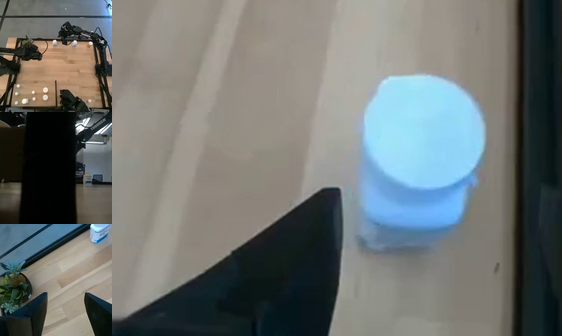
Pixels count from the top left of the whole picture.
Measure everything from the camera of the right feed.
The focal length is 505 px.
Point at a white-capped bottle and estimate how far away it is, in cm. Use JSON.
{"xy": [421, 163], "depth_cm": 15.6}
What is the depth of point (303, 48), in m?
0.26
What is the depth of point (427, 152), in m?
0.16
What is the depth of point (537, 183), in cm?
23.4
